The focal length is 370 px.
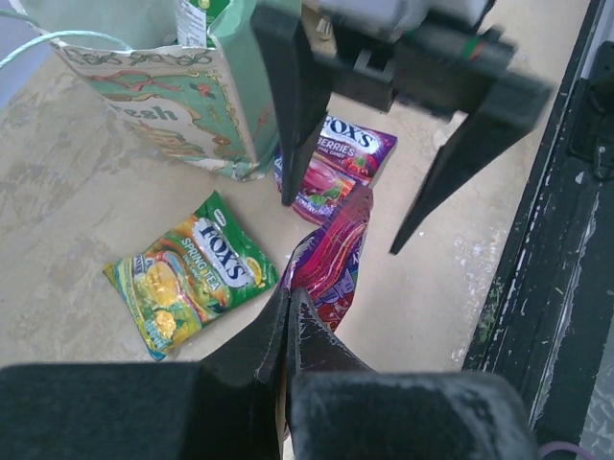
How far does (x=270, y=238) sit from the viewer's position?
460mm

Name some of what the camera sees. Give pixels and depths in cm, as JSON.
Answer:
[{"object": "purple berry packet", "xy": [336, 163], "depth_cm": 45.1}]

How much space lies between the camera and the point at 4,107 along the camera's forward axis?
1.736 feet

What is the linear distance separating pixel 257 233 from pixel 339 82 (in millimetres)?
281

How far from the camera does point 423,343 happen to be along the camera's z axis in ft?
1.375

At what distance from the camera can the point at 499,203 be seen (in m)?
0.469

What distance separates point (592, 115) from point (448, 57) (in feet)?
1.609

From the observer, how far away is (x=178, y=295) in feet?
1.336

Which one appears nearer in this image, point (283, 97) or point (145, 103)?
point (283, 97)

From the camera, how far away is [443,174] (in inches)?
7.06

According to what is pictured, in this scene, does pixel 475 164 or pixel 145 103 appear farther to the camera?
pixel 145 103

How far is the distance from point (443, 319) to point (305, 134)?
0.308m

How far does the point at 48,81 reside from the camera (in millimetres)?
541

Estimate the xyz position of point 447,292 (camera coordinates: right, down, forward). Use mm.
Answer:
(159, 70, 436)

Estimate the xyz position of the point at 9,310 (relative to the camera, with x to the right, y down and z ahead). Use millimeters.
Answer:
(-361, 91, 439)

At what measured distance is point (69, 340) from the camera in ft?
1.400

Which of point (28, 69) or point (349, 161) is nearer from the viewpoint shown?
point (349, 161)

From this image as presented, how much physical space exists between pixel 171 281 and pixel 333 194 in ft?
0.684
